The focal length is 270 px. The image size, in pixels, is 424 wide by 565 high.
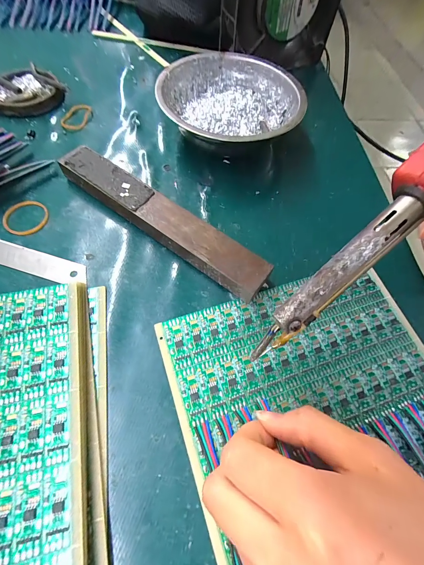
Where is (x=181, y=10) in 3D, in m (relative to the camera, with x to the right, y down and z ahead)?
(-0.034, -0.304, 0.299)

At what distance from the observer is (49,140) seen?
252mm

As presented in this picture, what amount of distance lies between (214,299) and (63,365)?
9.9cm

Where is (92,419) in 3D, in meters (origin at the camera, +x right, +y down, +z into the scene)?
(-0.066, 0.076, 0.148)

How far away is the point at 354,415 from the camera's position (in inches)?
6.27

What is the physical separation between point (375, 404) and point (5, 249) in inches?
10.69

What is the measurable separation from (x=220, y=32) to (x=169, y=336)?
1.137ft

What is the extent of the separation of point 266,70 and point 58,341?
0.297 meters

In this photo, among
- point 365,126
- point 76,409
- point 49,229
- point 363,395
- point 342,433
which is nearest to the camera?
point 342,433

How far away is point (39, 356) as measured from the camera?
152 millimetres

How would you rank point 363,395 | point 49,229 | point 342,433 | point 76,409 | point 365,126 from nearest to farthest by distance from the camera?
point 342,433 → point 76,409 → point 363,395 → point 49,229 → point 365,126

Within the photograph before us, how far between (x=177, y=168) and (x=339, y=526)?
25.1 centimetres

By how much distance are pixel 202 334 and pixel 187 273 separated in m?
0.047

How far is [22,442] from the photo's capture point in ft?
0.438

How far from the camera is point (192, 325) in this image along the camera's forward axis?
6.97 inches

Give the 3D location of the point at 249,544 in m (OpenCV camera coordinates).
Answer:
(0.014, 0.096, 0.097)

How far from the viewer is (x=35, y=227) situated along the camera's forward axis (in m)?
0.206

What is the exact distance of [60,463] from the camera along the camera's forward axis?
0.131 meters

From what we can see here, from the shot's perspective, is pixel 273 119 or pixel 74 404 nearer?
pixel 74 404

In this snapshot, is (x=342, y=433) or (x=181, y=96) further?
(x=181, y=96)

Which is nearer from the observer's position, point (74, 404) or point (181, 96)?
point (74, 404)

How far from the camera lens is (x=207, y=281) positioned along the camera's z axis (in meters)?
0.194

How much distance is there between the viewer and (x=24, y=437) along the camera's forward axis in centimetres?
13.5
